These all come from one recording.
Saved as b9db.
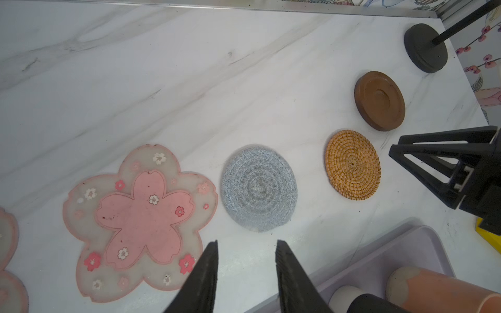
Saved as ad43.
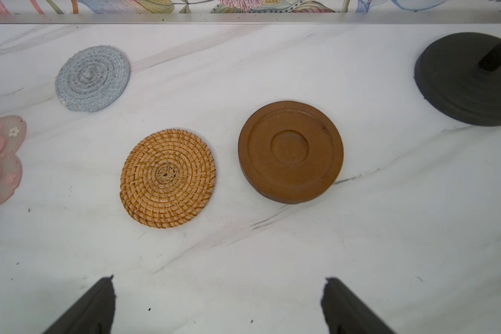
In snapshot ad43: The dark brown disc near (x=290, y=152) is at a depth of 26.8 cm.
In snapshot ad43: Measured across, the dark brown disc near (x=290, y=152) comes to 10.8 cm.
